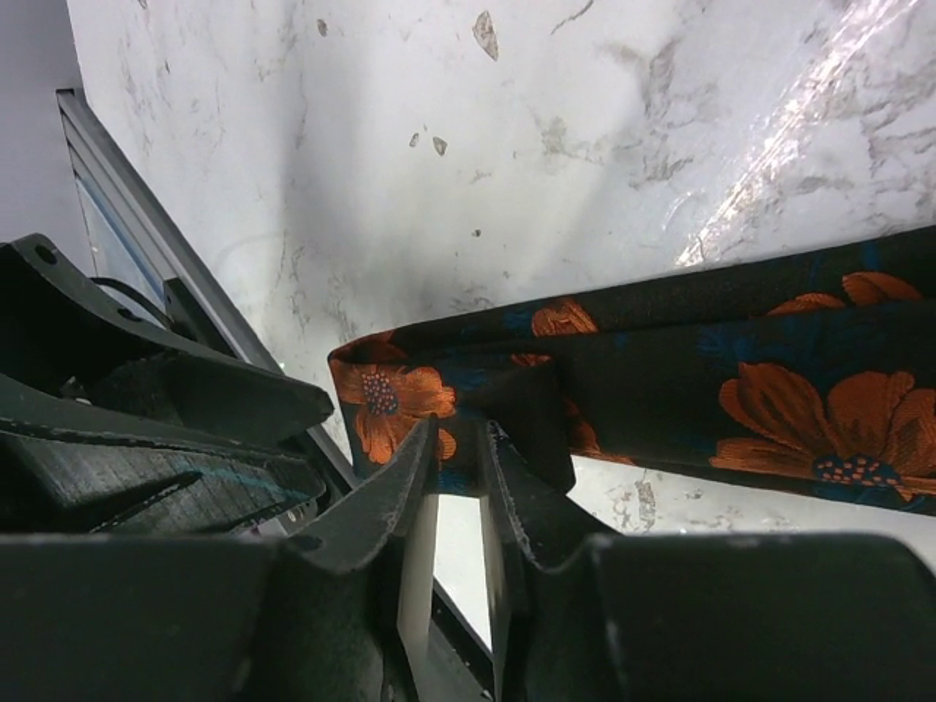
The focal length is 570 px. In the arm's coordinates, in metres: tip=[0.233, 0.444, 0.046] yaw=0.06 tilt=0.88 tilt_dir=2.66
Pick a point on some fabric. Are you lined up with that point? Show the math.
Fabric: at (778, 373)
Going straight down, the gripper lands at: (463, 429)
Error right in the image ~ 0.065 m
Error up in the image ~ 0.035 m
Image right, in the arm's axes = (cos(yaw), sin(yaw)) = (cos(0.06), sin(0.06)) = (0.998, 0.060)
Image up, in the arm's axes = (-sin(yaw), cos(yaw)) = (-0.060, 0.998)
Move = error right * image right + error up * image up = 0.065 * (0.998, 0.060) + 0.035 * (-0.060, 0.998) = (0.063, 0.039) m
Goal = tip + move = (0.233, 0.444) + (0.063, 0.039) = (0.296, 0.483) m
Distance to move = sqrt(0.063**2 + 0.039**2) = 0.074 m
Lined up (within 0.02 m)? 0.074 >= 0.02, so no
